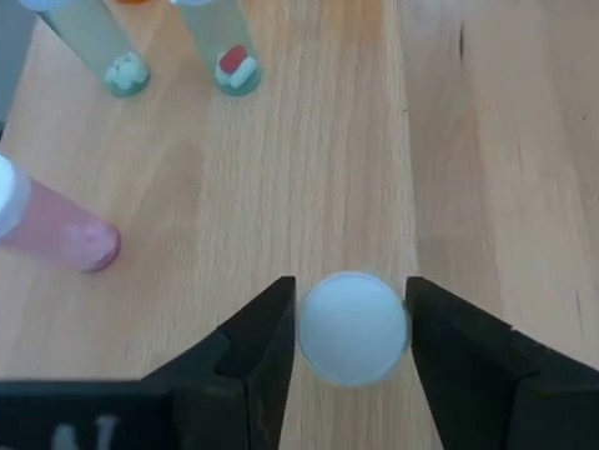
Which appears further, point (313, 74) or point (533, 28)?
point (533, 28)

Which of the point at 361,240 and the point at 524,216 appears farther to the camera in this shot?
the point at 524,216

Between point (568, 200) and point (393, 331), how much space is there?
0.161 m

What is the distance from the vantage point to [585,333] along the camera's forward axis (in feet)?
0.592

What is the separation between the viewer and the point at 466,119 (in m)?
0.223

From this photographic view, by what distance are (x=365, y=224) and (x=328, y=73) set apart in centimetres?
7.8

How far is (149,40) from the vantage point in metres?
0.214

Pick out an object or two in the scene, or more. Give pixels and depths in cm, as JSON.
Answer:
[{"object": "pink bottle", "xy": [15, 219], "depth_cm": 12.5}, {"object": "white-capped bottle", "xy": [353, 328], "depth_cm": 9.7}]

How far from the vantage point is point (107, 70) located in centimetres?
18.9

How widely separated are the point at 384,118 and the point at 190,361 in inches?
5.80

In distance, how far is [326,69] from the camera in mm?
193

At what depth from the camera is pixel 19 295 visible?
0.178 m

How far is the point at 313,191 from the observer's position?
0.174 m

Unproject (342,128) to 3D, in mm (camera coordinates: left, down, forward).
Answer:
(-20, -44, 181)

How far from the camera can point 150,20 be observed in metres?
0.218

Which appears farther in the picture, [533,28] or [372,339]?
[533,28]

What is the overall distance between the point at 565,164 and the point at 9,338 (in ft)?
0.905

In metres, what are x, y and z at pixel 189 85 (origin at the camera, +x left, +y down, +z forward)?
(0.054, -0.068, 0.201)
